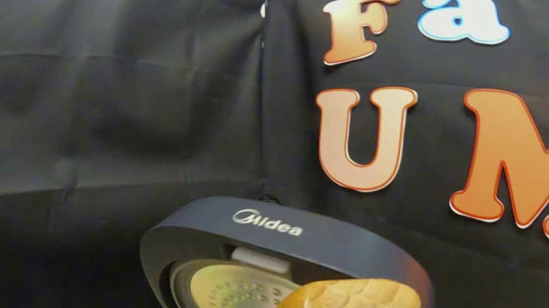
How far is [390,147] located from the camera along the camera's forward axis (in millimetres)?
635

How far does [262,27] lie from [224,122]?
0.407m

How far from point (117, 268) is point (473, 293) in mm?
1087

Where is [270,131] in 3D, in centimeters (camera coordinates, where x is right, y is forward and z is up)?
(-1.4, 86.8, 7.8)

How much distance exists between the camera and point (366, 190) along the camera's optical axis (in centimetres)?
67.4

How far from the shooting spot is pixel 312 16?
2.602ft

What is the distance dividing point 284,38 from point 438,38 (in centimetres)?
45.6

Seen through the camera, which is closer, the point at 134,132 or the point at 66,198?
the point at 66,198

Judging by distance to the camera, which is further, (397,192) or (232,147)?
(232,147)

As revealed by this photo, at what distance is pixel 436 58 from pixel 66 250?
1192mm

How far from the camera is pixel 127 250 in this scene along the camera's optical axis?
848mm

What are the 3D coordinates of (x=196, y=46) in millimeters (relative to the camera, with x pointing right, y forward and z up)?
(-289, 997, 478)

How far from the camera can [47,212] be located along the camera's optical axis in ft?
2.170

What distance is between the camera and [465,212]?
19.57 inches

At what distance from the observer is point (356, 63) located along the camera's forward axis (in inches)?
27.69

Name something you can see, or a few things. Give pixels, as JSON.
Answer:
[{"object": "lid", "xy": [241, 240]}]

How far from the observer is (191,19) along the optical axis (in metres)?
0.990

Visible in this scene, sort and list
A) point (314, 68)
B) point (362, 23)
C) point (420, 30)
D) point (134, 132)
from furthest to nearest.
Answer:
point (134, 132) > point (314, 68) > point (362, 23) > point (420, 30)
